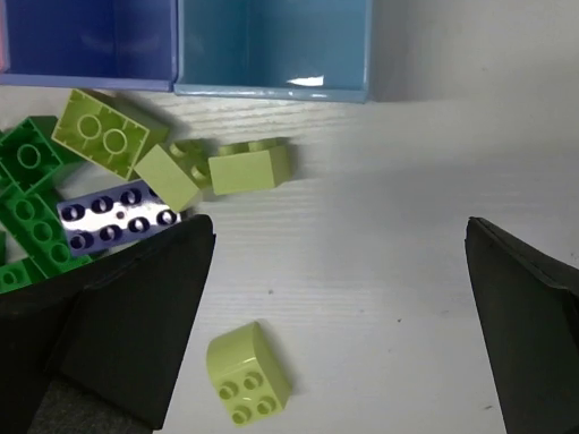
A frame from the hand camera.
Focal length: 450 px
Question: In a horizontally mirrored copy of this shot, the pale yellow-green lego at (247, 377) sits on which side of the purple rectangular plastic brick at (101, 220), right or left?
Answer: left

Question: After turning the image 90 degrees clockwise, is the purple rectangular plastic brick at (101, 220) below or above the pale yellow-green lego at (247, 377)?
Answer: above

